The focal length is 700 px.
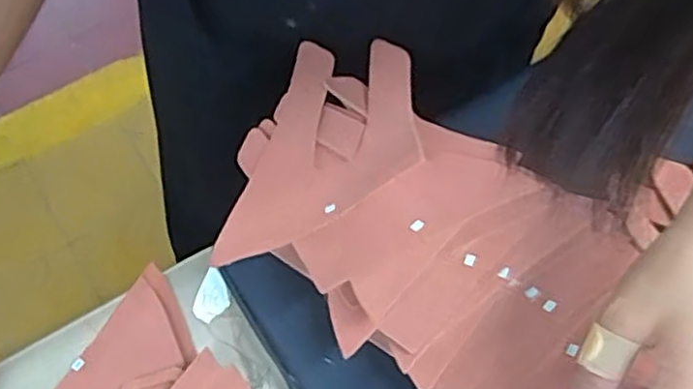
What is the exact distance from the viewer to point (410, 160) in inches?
17.44

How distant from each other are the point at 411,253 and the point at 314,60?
0.18 metres

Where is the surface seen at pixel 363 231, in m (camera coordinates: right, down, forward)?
(0.010, 0.024, 0.449)

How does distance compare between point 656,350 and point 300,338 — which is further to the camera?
point 300,338

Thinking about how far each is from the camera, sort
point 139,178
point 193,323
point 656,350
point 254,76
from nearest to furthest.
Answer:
point 656,350 → point 193,323 → point 254,76 → point 139,178

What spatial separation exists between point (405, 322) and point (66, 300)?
37.65 inches

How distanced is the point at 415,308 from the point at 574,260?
0.356ft

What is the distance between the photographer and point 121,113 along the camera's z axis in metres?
1.33

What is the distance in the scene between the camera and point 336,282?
1.431ft

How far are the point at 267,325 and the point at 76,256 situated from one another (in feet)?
2.95

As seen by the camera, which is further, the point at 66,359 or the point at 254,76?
the point at 254,76

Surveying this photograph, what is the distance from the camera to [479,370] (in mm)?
429

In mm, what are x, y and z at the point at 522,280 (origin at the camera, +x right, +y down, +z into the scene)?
(108, 55, 454)

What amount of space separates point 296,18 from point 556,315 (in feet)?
0.89

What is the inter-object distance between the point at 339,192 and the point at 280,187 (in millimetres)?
44

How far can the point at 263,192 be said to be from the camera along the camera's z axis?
48.5 centimetres

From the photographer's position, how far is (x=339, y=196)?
463 mm

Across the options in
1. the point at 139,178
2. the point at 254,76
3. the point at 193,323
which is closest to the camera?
the point at 193,323

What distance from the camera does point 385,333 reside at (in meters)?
0.43

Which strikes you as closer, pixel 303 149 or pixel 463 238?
pixel 463 238

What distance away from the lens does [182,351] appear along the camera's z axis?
0.47 m

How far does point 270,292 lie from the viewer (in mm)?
464

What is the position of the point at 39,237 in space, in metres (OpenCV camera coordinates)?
(-0.566, 0.078, 1.223)
